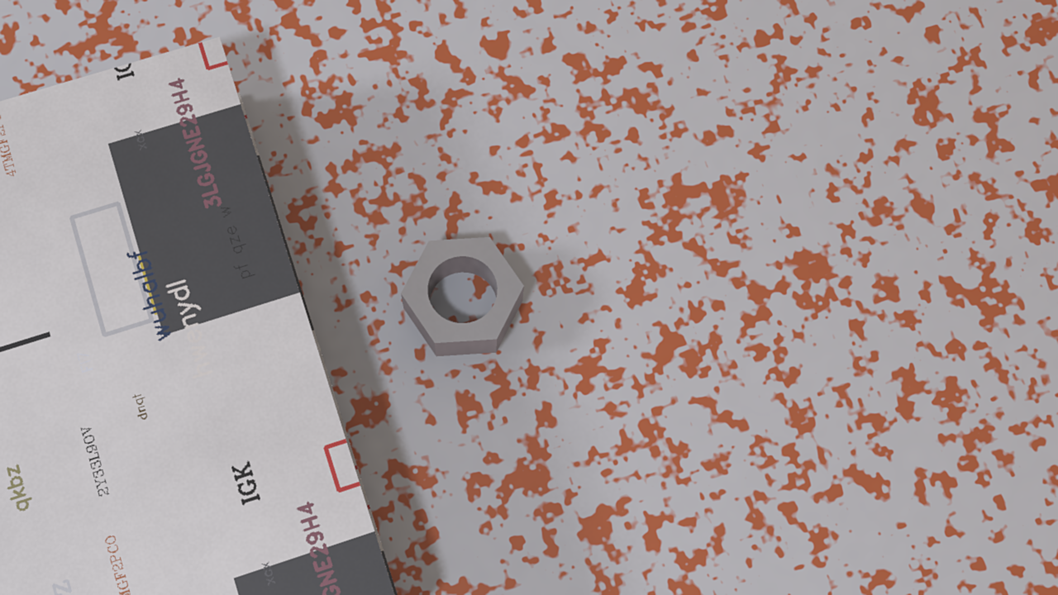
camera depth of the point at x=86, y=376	0.37 metres
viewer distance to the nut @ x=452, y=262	0.40 metres
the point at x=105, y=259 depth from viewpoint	0.37 metres
